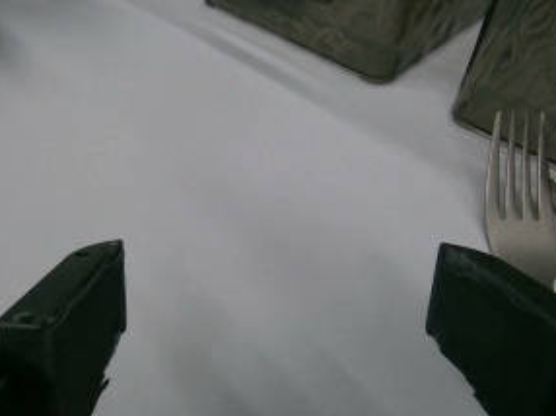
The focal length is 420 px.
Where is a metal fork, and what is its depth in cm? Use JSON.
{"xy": [521, 238], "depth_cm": 15.1}
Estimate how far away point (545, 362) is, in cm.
6.2
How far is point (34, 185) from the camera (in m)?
0.190
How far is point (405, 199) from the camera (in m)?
0.167
